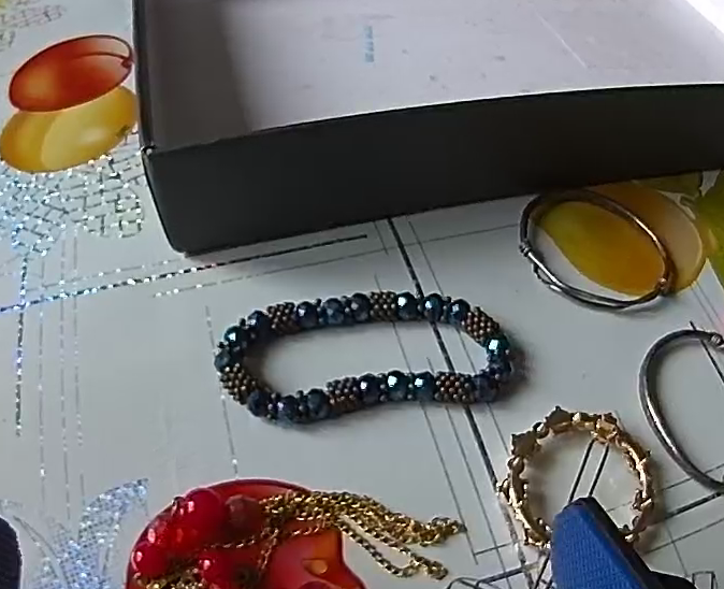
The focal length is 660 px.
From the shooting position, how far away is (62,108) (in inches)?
9.44

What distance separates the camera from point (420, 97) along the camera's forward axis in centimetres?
24.0

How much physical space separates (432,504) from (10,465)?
0.106m

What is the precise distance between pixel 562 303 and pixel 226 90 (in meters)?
0.145

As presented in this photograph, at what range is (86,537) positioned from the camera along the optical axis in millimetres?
138

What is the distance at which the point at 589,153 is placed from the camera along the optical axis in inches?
7.99

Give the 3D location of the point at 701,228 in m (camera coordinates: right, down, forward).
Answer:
(0.119, -0.024, 0.209)

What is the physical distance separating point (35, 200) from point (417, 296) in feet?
0.436

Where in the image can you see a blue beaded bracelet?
(363, 357)

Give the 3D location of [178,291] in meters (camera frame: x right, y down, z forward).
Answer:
(-0.052, -0.001, 0.184)

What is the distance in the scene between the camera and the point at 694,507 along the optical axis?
0.147 m

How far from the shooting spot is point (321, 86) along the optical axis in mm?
242

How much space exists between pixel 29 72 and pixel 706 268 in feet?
0.927

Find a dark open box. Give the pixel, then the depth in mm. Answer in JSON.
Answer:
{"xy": [503, 147], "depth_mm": 191}

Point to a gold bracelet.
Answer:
(573,470)

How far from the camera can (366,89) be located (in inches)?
9.50

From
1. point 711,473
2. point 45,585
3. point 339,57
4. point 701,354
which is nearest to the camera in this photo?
point 45,585

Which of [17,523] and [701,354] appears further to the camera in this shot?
[701,354]

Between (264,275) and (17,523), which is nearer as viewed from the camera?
(17,523)

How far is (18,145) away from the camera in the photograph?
8.88 inches
